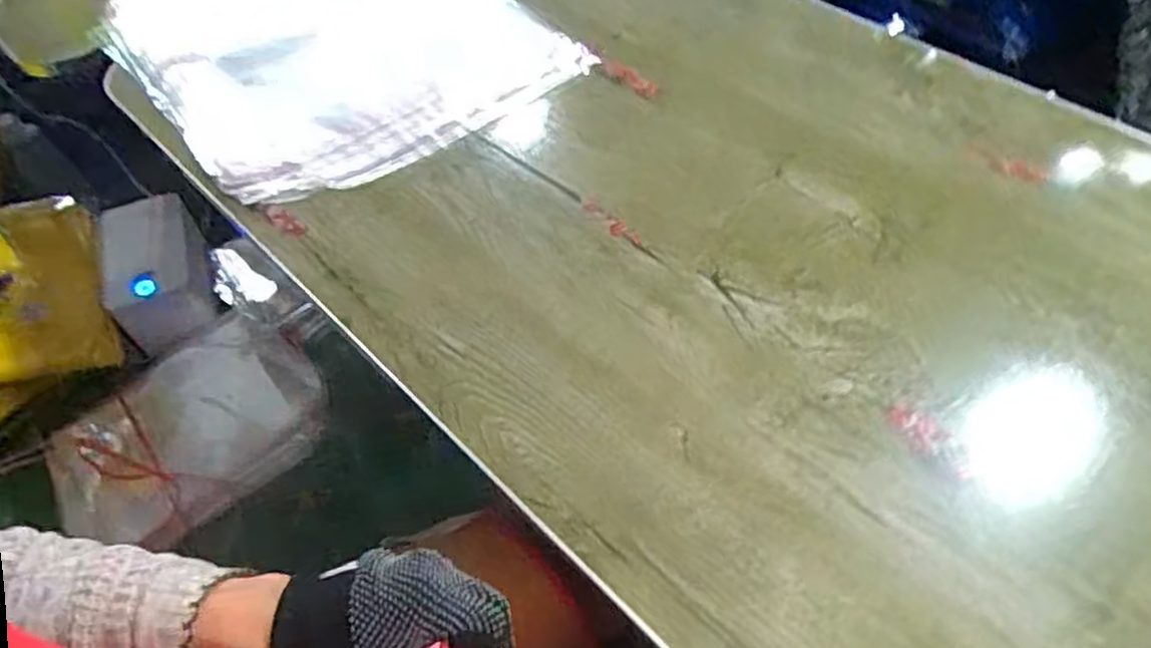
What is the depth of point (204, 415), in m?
0.984
